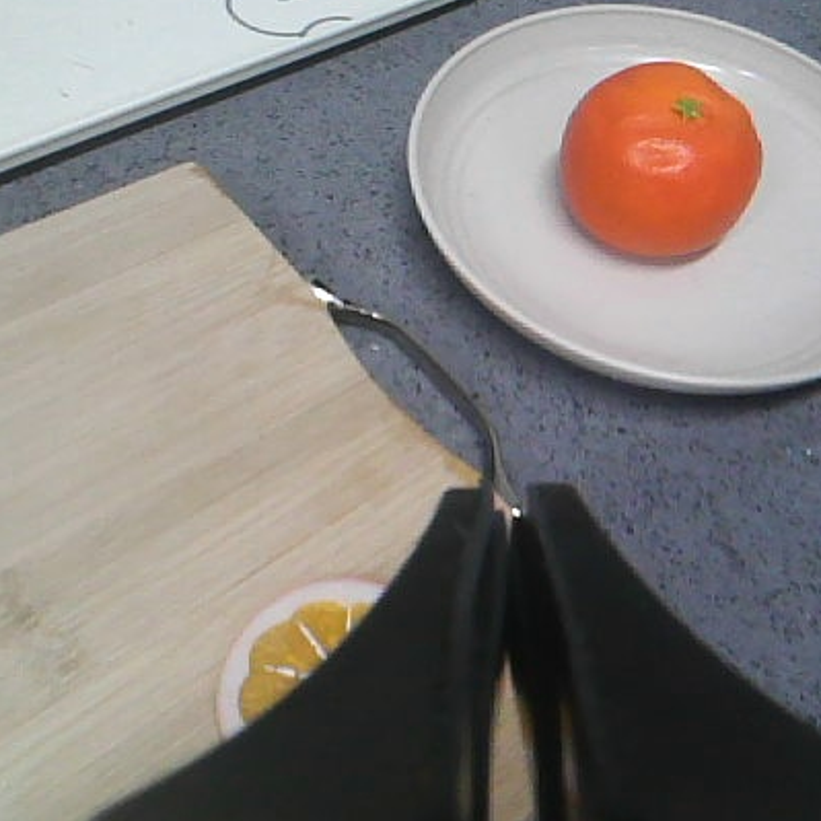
Edge to edge, the orange at (659, 147) spans seven centimetres.
